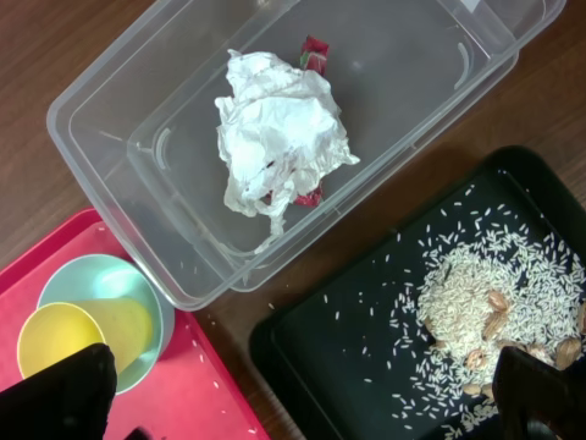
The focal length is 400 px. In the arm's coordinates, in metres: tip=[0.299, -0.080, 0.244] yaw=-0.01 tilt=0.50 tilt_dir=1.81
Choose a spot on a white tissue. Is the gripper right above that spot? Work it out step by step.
White tissue: at (281, 130)
Where the gripper would land: (344, 274)
Offset right in the picture ≈ -0.047 m
Offset up in the picture ≈ 0.116 m
Picture right, in the arm's axes = (cos(yaw), sin(yaw)) = (cos(-0.01), sin(-0.01)) = (1.000, -0.010)
Picture up, in the arm's axes = (-sin(yaw), cos(yaw)) = (0.010, 1.000)
Move = offset right × picture right + offset up × picture up = -0.047 × (1.000, -0.010) + 0.116 × (0.010, 1.000) = (-0.046, 0.116) m
Target = tip + move = (0.299, -0.080) + (-0.046, 0.116) = (0.253, 0.036) m
Distance to move = √((-0.046)² + 0.116²) = 0.125 m
Lined up (within 0.02 m)? 0.125 ≥ 0.02, so no
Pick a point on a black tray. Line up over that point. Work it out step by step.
Black tray: at (314, 366)
Where the gripper would land: (344, 274)
Offset right in the picture ≈ -0.026 m
Offset up in the picture ≈ -0.081 m
Picture right, in the arm's axes = (cos(yaw), sin(yaw)) = (cos(-0.01), sin(-0.01)) = (1.000, -0.010)
Picture up, in the arm's axes = (-sin(yaw), cos(yaw)) = (0.010, 1.000)
Move = offset right × picture right + offset up × picture up = -0.026 × (1.000, -0.010) + (-0.081) × (0.010, 1.000) = (-0.027, -0.081) m
Target = tip + move = (0.299, -0.080) + (-0.027, -0.081) = (0.272, -0.161) m
Distance to move = √((-0.027)² + (-0.081)²) = 0.085 m
Already lined up (within 0.02 m)? 0.085 ≥ 0.02, so no
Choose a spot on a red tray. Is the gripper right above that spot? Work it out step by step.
Red tray: at (187, 403)
Where the gripper would land: (344, 274)
Offset right in the picture ≈ -0.145 m
Offset up in the picture ≈ -0.122 m
Picture right, in the arm's axes = (cos(yaw), sin(yaw)) = (cos(-0.01), sin(-0.01)) = (1.000, -0.010)
Picture up, in the arm's axes = (-sin(yaw), cos(yaw)) = (0.010, 1.000)
Move = offset right × picture right + offset up × picture up = -0.145 × (1.000, -0.010) + (-0.122) × (0.010, 1.000) = (-0.146, -0.121) m
Target = tip + move = (0.299, -0.080) + (-0.146, -0.121) = (0.153, -0.201) m
Distance to move = √((-0.146)² + (-0.121)²) = 0.190 m
Lined up (within 0.02 m)? 0.190 ≥ 0.02, so no
